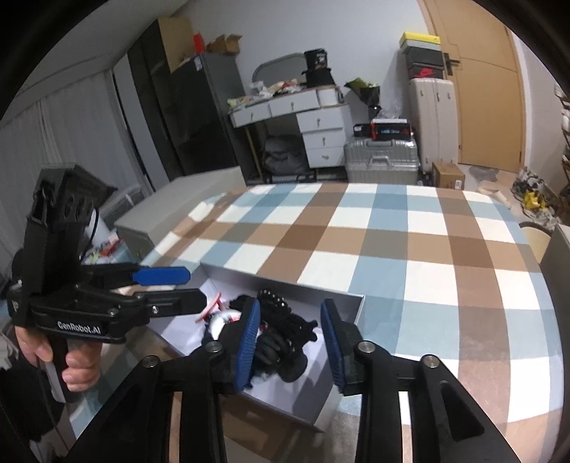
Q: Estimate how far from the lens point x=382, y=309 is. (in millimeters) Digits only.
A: 207
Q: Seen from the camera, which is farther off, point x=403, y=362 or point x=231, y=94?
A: point x=231, y=94
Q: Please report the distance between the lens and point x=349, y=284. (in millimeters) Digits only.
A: 247
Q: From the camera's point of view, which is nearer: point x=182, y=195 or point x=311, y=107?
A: point x=182, y=195
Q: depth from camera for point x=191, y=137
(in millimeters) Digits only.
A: 1947
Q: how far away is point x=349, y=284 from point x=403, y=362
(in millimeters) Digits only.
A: 176
